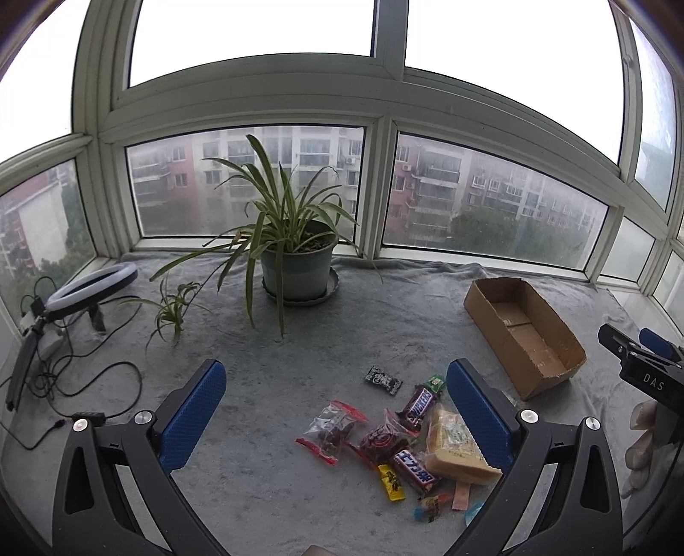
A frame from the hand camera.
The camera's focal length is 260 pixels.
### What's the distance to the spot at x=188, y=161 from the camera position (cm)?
52.4 cm

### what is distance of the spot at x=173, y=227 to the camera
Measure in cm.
63.0 cm

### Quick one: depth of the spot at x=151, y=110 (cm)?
37.7 cm

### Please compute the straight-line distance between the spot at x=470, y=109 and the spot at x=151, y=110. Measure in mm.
680 mm

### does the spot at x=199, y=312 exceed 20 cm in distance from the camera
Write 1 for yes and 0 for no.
1

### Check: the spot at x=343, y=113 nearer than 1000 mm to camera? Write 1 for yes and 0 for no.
1

